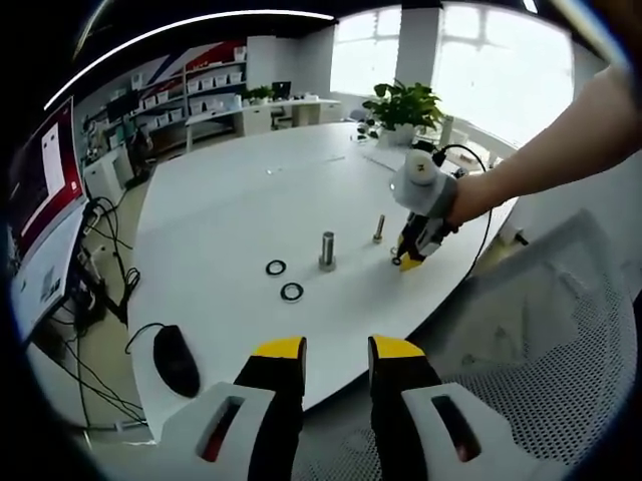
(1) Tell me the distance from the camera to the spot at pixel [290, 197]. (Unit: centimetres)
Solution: 52.1cm
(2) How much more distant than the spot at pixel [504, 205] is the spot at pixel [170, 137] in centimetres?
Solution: 301.8cm
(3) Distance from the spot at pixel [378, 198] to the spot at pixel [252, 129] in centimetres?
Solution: 294.9cm
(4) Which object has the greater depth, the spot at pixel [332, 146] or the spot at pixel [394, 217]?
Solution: The spot at pixel [332, 146]
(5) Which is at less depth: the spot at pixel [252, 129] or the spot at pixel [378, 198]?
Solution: The spot at pixel [378, 198]
